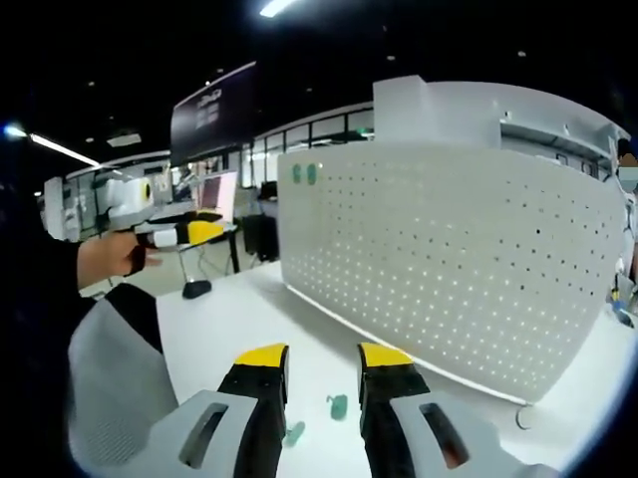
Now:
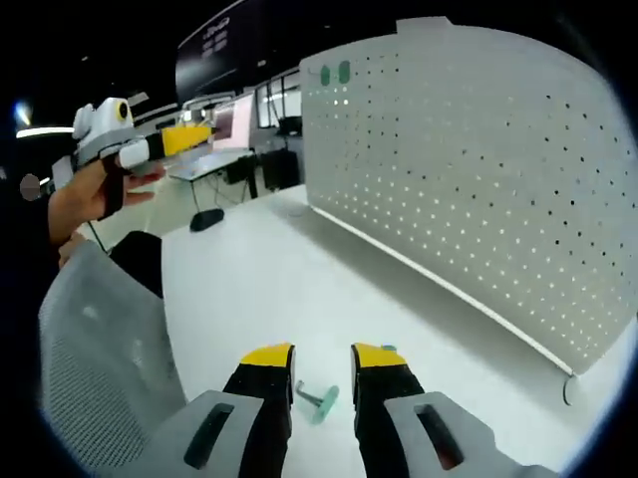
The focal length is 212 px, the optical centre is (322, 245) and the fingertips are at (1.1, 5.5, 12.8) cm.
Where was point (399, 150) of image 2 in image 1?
[365, 240]
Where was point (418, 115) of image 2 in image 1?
[384, 208]
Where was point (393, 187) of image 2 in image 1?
[358, 272]
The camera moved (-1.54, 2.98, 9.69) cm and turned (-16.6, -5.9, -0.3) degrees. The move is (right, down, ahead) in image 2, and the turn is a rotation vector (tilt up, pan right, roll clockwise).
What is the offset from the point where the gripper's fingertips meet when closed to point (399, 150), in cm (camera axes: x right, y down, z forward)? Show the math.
Same point in image 1: (365, 240)
Lens distortion: too large to triangulate
Depth: about 26.8 cm
Right of the camera: about 11.0 cm
Down from the camera: about -13.7 cm
Offset = (right, down, depth) - fingertips = (11.0, -13.7, 26.8) - (1.1, 5.5, 12.8) = (9.9, -19.2, 14.0) cm
If I closed now, would that point be between the fingertips? no
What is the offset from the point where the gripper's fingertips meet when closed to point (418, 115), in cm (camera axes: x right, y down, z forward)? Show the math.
Same point in image 1: (384, 208)
Lens distortion: too large to triangulate
Depth: about 21.7 cm
Right of the camera: about 12.5 cm
Down from the camera: about -17.2 cm
Offset = (right, down, depth) - fingertips = (12.5, -17.2, 21.7) - (1.1, 5.5, 12.8) = (11.4, -22.7, 8.9) cm
If I closed now, would that point be between the fingertips? no
